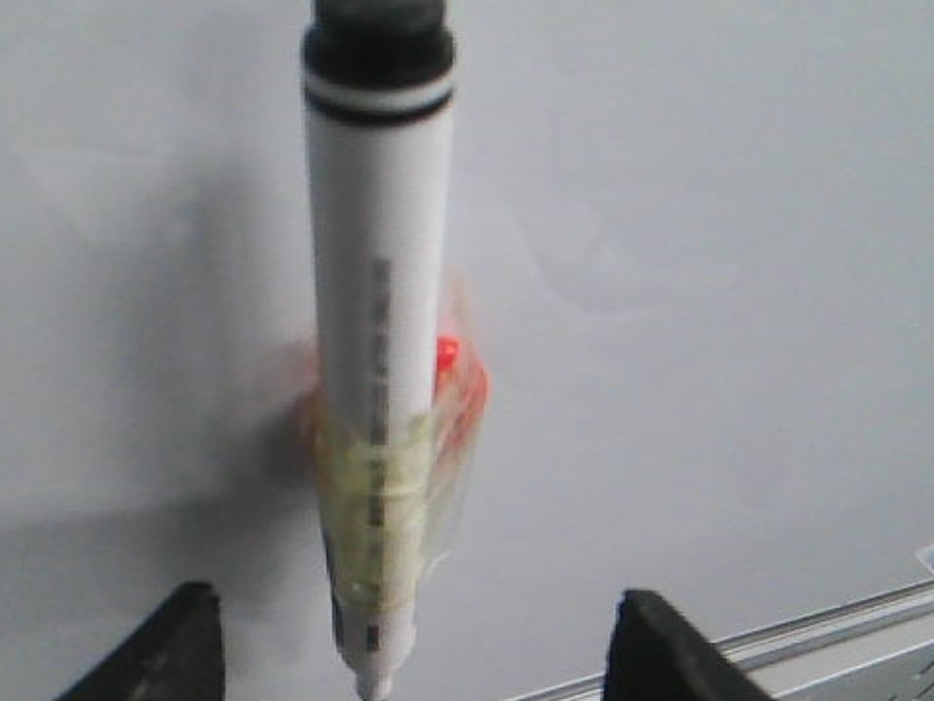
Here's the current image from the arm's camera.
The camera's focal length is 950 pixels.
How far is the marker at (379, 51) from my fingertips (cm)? 6.9 cm.
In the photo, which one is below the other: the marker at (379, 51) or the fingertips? The fingertips.
